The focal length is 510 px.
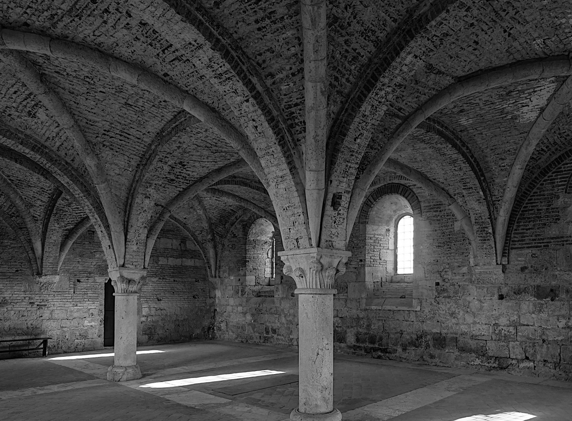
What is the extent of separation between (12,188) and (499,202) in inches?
439

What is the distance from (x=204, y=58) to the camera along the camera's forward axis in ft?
18.6

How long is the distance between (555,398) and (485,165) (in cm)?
431

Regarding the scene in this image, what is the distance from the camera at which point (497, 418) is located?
6348 mm

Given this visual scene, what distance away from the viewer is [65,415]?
279 inches

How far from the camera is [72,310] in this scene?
1523 cm

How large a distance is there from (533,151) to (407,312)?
475 cm

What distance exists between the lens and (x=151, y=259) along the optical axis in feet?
54.3

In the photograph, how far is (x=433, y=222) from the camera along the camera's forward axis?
11.6 m

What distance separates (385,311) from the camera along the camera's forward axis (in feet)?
40.0

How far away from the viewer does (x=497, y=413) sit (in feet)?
21.6

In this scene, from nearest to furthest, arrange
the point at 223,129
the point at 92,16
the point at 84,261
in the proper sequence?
the point at 92,16
the point at 223,129
the point at 84,261

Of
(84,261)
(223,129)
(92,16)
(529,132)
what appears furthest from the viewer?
(84,261)

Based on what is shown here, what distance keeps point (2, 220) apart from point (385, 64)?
470 inches

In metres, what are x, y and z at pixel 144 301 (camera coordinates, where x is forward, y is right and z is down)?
(16.41, -4.49, 2.90)

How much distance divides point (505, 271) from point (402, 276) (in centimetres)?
321

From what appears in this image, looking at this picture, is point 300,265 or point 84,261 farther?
point 84,261

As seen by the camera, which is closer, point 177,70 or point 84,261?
point 177,70

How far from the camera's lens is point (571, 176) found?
9337 millimetres

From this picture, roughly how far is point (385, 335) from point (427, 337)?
1200 mm

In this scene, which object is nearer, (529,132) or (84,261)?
(529,132)

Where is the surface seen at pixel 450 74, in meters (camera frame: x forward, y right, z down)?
(6.74, 2.20, -1.82)

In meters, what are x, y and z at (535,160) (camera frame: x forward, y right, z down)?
(9.56, 4.84, -0.96)
